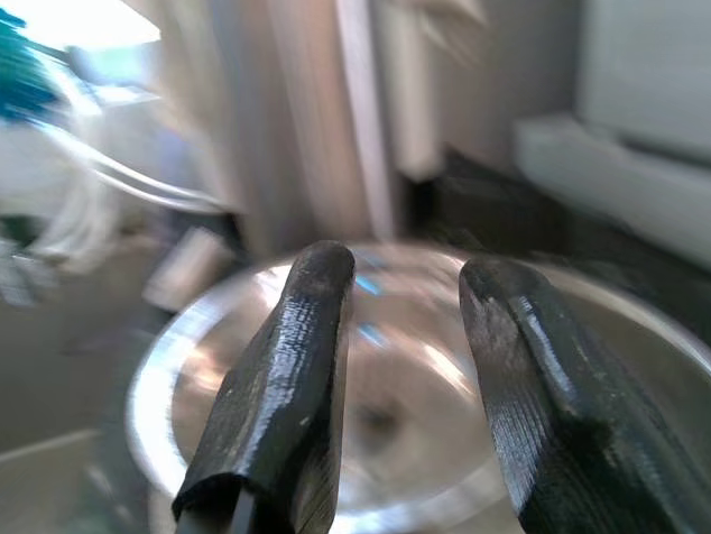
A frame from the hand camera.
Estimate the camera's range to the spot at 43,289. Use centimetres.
35.6 cm
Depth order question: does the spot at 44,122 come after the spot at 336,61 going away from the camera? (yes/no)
Yes
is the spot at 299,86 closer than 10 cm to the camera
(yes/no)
No
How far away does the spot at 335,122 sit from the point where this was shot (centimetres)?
25.4 cm
